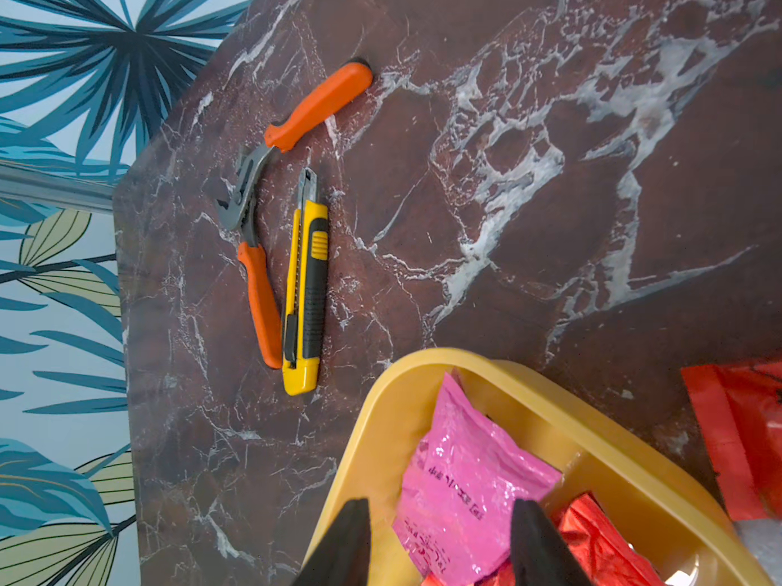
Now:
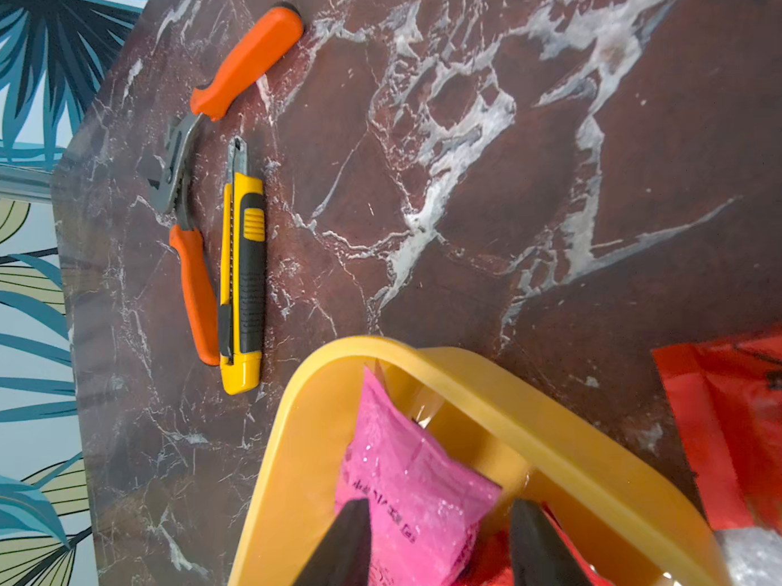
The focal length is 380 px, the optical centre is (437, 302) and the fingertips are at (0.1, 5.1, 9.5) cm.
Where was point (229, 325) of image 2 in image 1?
[294, 333]
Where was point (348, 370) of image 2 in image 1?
[426, 376]
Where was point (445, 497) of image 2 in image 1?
[511, 481]
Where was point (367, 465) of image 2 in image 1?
[442, 454]
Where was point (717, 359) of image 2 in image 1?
[736, 378]
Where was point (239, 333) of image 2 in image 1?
[303, 341]
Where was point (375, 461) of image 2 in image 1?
[450, 451]
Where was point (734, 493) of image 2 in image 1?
[750, 489]
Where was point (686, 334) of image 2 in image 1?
[709, 356]
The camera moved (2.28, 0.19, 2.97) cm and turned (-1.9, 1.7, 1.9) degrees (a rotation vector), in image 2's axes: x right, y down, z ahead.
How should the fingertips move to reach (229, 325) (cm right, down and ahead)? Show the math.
Same point in image 1: (294, 333)
Lens distortion: small
Corrected for the turn = (294, 333) rotated by (1.9, -1.7, -1.9) degrees = (282, 326)
Parallax in x = 282 - 229 = 53 px
Pixels from centre = 282 - 437 = -155 px
Depth = (focal length * move right - pixels from centre * move ahead) / parallax = (380 * 2.28 - (-155) * 2.97) / 53 = (866.4 - (-460.35)) / 53 = 1326.75 / 53 = 25.0 cm
Right of the camera = (x - centre x) * depth / focal length = (229 - 437) * 25.0 / 380 = -13.7 cm
Down from the camera = (y - centre y) * depth / focal length = (325 - 302) * 25.0 / 380 = 1.5 cm
Offset = (right, down, depth) - fingertips = (-13.7, 1.5, 25.0) - (0.1, 5.1, 9.5) = (-13.8, -3.6, 15.5) cm
Would the fingertips close on that exact spot? no
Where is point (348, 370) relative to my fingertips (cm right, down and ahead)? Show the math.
Same point in image 1: (426, 376)
Lens distortion: small
Corrected for the turn = (426, 376) rotated by (1.9, -1.7, -1.9) degrees = (417, 364)
Parallax in x = 417 - 348 = 69 px
Pixels from centre = 417 - 437 = -20 px
Depth = (focal length * move right - pixels from centre * move ahead) / parallax = (380 * 2.28 - (-20) * 2.97) / 69 = (866.4 - (-59.4)) / 69 = 925.8 / 69 = 13.4 cm
Right of the camera = (x - centre x) * depth / focal length = (348 - 437) * 13.4 / 380 = -3.1 cm
Down from the camera = (y - centre y) * depth / focal length = (370 - 302) * 13.4 / 380 = 2.4 cm
Offset = (right, down, depth) - fingertips = (-3.1, 2.4, 13.4) - (0.1, 5.1, 9.5) = (-3.2, -2.7, 3.9) cm
Would the fingertips close on that exact spot? no
